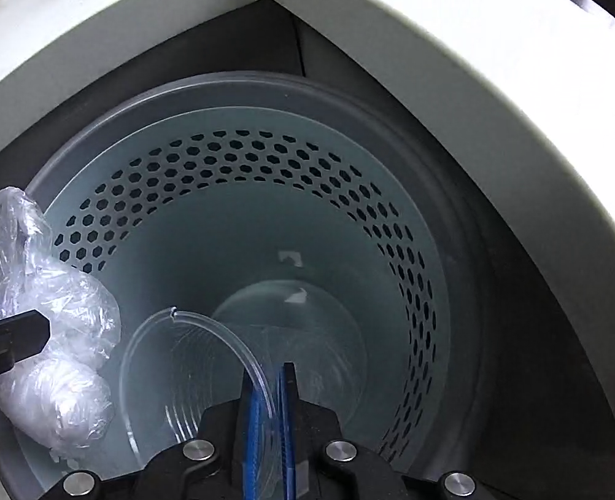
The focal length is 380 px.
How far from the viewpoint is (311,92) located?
173mm

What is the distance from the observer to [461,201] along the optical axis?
0.141 metres

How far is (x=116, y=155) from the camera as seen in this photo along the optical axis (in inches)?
8.22

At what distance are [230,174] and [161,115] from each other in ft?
0.226

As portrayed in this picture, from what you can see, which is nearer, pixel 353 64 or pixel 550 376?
pixel 550 376

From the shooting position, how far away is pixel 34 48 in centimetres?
13.4

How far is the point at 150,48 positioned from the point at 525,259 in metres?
0.201

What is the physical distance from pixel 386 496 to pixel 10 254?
0.530 feet

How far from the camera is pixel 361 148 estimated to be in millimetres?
177

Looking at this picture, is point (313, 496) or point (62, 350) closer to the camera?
point (313, 496)

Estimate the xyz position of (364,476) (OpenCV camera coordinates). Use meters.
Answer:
(0.013, 0.044, 0.065)

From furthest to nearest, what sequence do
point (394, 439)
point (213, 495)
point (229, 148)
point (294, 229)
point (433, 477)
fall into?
point (294, 229) → point (229, 148) → point (394, 439) → point (433, 477) → point (213, 495)

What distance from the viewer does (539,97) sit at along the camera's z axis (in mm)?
81

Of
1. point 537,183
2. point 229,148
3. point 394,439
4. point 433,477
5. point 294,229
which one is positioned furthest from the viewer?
point 294,229

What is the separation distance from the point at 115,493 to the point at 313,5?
0.603 ft

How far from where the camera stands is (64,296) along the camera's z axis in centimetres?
13.1

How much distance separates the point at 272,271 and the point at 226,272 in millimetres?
43

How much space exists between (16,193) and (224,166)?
142 mm

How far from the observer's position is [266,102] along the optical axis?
18.9 cm

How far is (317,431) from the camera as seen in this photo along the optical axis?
3.35 inches

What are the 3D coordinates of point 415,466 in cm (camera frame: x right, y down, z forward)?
(4.2, 7.8, 11.9)

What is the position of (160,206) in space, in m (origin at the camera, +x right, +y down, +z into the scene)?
(-0.107, -0.034, 0.263)

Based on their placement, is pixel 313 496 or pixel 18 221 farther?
pixel 18 221
